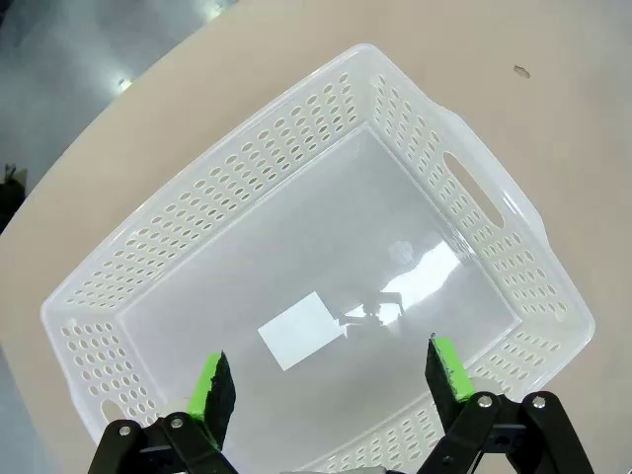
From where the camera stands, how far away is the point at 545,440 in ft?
0.22

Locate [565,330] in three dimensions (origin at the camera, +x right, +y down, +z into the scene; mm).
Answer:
(147, 52, 171)

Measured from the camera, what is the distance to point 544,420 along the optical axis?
75mm

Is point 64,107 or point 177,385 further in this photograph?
point 64,107

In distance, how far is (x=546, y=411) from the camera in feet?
0.26

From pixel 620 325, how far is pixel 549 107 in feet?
0.60

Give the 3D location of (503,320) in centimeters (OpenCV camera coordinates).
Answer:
(13.0, 5.4, 22.1)

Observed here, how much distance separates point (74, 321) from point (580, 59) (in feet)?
1.55

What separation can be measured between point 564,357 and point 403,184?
0.15m

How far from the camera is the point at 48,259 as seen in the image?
286 millimetres

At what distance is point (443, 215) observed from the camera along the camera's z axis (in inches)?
9.30

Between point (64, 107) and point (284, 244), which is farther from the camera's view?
point (64, 107)

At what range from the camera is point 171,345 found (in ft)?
0.84

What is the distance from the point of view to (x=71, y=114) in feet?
4.62

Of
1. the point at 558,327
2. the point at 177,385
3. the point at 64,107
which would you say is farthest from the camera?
the point at 64,107

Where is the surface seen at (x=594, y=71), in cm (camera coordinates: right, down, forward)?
(25.5, -15.6, 22.8)

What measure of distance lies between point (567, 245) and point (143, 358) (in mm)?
340

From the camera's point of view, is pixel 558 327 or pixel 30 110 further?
pixel 30 110

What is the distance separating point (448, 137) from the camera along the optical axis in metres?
0.17

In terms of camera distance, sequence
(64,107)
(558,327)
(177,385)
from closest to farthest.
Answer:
(558,327) → (177,385) → (64,107)

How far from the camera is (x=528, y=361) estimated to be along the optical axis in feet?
0.59

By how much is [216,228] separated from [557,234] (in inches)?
9.89

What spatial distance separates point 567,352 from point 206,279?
0.797ft
